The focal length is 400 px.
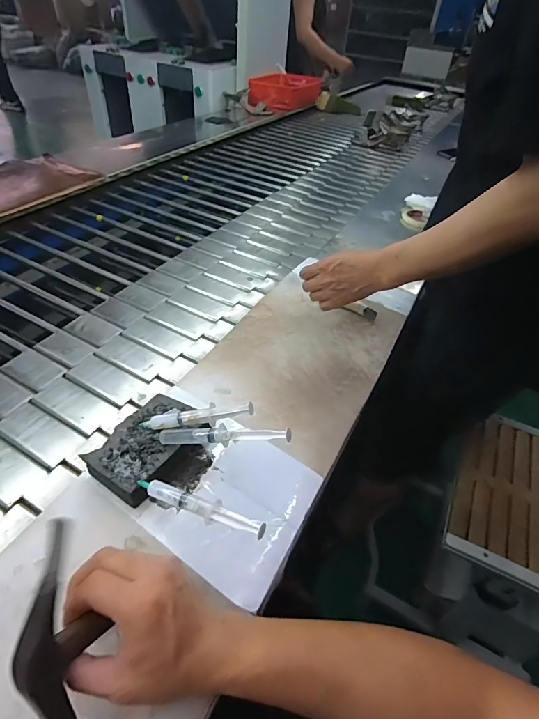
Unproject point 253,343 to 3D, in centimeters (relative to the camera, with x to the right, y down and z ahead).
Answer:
(-2.7, -2.6, 66.9)

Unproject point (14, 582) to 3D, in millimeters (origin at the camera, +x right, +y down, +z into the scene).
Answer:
(-244, 213, 387)

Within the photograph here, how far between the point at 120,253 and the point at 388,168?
43.41 inches

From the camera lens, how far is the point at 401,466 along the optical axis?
875 mm

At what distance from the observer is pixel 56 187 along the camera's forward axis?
3.626 ft

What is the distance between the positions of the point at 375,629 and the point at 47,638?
262 mm

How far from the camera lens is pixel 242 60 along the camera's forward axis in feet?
6.368

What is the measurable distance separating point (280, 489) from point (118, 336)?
43.0 cm

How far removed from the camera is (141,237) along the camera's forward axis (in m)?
1.072

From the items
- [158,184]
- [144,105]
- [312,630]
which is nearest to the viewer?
[312,630]

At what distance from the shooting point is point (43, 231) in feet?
3.335

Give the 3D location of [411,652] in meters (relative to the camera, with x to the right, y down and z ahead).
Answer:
(0.119, 0.245, 0.337)

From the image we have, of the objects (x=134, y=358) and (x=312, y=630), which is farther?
(x=134, y=358)

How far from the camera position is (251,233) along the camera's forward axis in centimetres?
109.5

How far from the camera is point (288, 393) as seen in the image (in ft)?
1.949

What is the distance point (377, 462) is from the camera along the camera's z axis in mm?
892

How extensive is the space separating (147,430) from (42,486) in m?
0.166

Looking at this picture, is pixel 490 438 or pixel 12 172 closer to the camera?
pixel 490 438

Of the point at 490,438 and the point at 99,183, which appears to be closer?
the point at 490,438

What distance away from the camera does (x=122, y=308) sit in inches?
31.41

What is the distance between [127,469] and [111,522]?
5.6 cm

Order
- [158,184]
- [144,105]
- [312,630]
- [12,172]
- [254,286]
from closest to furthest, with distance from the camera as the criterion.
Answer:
[312,630]
[254,286]
[12,172]
[158,184]
[144,105]

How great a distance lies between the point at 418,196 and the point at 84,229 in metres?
0.960
